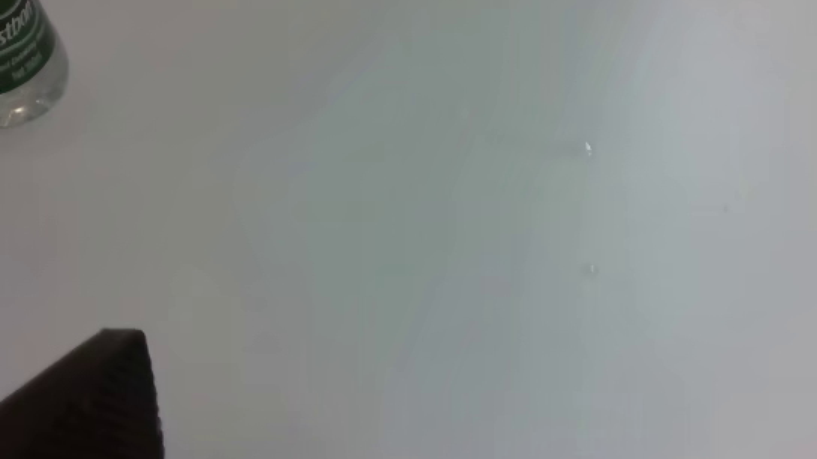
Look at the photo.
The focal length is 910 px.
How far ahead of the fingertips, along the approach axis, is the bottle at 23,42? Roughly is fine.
About 11 inches along the axis.
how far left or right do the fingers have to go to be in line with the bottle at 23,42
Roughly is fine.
Probably 7 inches left.
